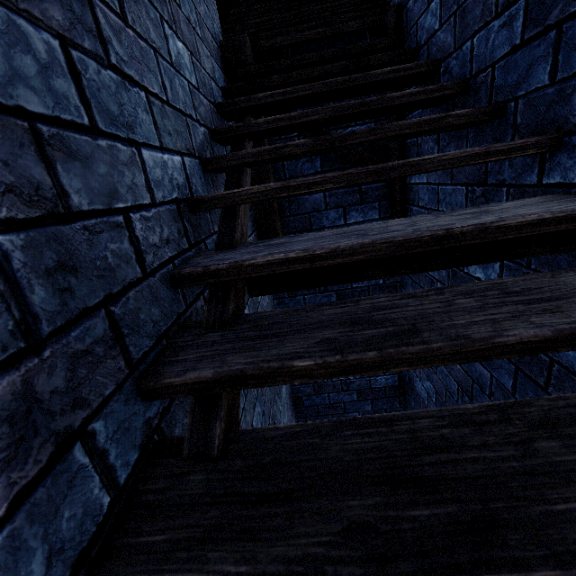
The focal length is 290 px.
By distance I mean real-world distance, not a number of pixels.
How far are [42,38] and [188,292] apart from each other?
2.45ft

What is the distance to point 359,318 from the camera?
2.76 feet

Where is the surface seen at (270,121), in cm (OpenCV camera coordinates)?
(-10, -98, 170)

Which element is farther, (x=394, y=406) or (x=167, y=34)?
(x=394, y=406)

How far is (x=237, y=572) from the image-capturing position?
48 cm

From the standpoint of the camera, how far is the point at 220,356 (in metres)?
0.77

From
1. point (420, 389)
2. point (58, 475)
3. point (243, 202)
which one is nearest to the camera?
point (58, 475)

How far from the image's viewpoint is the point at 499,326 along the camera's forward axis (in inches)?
27.2

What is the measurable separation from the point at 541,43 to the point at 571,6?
0.14 m

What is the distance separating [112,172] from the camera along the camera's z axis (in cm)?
75

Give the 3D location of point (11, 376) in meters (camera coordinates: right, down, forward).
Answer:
(-0.42, 0.13, 0.44)

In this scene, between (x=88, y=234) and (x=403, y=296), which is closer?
(x=88, y=234)

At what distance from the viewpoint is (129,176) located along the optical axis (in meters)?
0.82

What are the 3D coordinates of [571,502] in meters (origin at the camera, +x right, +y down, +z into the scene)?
(0.48, 0.37, 0.49)

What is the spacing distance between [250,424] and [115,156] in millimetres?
1502

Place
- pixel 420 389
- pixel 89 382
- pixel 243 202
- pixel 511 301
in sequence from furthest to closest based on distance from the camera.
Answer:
pixel 420 389
pixel 243 202
pixel 511 301
pixel 89 382

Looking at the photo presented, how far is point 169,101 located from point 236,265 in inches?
31.6

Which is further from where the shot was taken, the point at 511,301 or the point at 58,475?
the point at 511,301

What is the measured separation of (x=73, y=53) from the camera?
0.67m

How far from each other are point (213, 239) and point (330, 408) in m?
3.31

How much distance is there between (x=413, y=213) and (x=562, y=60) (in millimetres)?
1622

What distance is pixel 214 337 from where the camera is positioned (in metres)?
0.88

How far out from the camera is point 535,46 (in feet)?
3.82
